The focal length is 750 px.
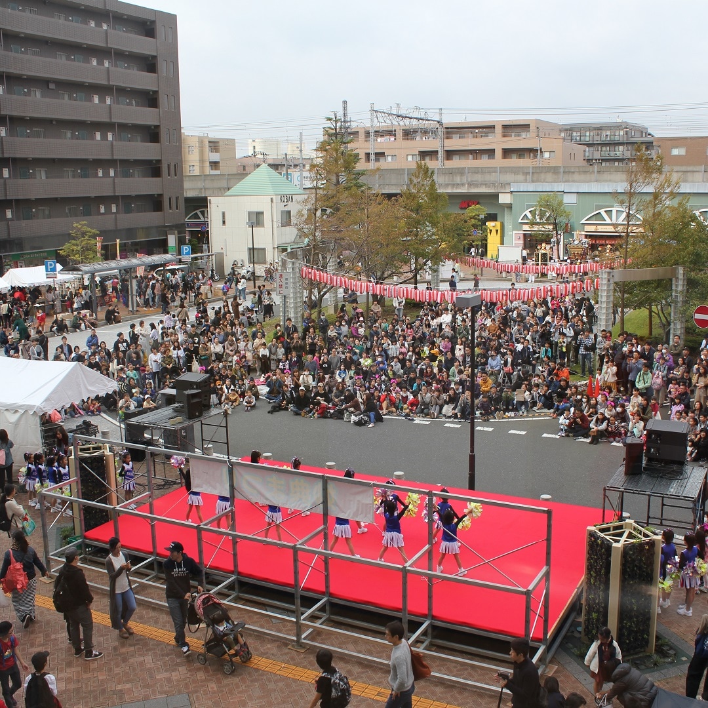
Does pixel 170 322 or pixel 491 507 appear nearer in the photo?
pixel 491 507

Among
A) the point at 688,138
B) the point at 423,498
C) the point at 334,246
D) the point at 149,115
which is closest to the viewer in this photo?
the point at 423,498

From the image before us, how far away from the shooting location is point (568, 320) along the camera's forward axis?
2622 cm

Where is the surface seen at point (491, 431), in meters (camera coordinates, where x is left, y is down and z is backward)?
(-3.58, 2.00, -19.45)

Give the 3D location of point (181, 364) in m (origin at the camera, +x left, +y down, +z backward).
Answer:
(5.76, 0.36, -25.11)

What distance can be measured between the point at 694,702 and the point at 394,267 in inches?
1284

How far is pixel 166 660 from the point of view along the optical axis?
10.1 meters

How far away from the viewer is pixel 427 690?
9203mm

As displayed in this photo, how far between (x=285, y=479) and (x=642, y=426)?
31.6ft

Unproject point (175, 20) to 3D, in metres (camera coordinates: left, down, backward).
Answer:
(14.26, -26.60, -59.84)

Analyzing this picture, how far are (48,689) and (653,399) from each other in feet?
52.8

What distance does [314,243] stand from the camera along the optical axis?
36.5 m

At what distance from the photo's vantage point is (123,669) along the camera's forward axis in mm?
9883

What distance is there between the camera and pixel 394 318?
3048cm

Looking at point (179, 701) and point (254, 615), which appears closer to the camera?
point (179, 701)

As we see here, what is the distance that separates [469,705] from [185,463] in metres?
8.51

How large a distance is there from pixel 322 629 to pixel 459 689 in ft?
6.66

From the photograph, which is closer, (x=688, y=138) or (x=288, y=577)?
(x=288, y=577)

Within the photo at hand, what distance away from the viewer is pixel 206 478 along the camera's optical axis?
38.4 feet

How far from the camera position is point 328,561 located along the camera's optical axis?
10812 mm

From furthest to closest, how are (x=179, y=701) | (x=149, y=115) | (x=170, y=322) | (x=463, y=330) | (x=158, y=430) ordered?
(x=149, y=115) > (x=170, y=322) > (x=463, y=330) > (x=158, y=430) > (x=179, y=701)

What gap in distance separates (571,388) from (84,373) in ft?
39.6

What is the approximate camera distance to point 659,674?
9.35 metres
